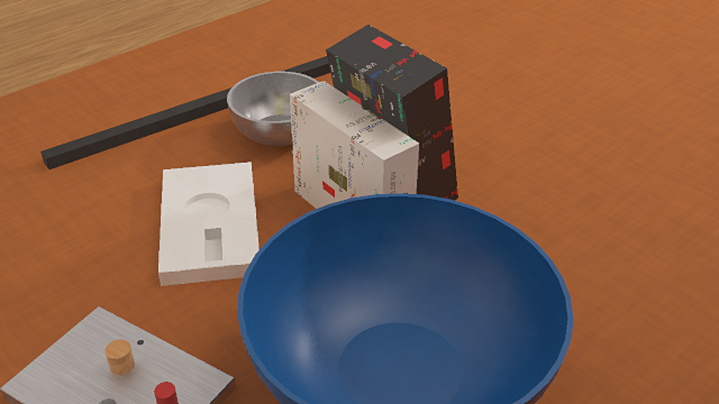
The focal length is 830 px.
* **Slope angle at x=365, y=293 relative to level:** 36 degrees
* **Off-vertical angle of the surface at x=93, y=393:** 90 degrees
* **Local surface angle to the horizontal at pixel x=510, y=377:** 43 degrees
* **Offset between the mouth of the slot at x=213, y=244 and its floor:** 1.0 centimeters
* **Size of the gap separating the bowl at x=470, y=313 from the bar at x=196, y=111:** 23.9 centimeters
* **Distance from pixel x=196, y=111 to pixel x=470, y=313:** 32.3 centimeters
